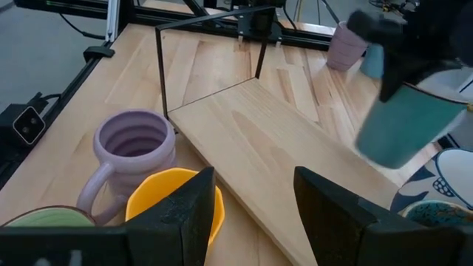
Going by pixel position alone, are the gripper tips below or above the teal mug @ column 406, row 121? below
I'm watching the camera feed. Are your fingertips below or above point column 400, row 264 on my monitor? above
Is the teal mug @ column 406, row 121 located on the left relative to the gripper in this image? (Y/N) N
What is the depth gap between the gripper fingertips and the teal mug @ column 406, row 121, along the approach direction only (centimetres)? 20 cm
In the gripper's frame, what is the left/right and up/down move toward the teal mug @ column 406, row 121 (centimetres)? 22 cm to the right, 4 cm down
